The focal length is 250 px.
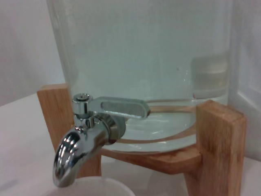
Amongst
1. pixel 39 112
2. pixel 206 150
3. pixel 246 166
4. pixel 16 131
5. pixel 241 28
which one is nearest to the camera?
pixel 206 150

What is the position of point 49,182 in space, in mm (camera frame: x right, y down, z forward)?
(-115, 116, 344)

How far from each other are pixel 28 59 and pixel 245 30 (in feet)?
1.915

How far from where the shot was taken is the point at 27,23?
62.0 centimetres

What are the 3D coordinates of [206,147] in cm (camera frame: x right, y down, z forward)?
(5.5, 3.7, 18.8)

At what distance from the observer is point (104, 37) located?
17.6 cm

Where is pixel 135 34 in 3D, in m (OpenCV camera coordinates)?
(0.001, -0.045, 0.173)

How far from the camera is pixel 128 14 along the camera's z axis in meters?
0.165

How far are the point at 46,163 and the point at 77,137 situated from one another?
248 millimetres

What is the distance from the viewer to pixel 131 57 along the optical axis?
7.19 inches

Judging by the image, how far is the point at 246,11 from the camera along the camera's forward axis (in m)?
0.281

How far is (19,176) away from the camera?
365 mm

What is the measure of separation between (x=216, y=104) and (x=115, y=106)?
77mm

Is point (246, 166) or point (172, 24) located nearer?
point (172, 24)

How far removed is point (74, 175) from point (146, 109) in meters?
0.070

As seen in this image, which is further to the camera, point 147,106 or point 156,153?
point 156,153

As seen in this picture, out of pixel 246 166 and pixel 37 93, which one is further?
pixel 246 166

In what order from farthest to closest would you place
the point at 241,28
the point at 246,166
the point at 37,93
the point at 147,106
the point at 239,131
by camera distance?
the point at 246,166, the point at 241,28, the point at 37,93, the point at 239,131, the point at 147,106

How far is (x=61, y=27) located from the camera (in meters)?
0.194

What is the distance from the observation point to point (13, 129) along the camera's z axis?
0.503 meters

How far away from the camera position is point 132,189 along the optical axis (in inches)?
12.42

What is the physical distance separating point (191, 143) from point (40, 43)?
536mm
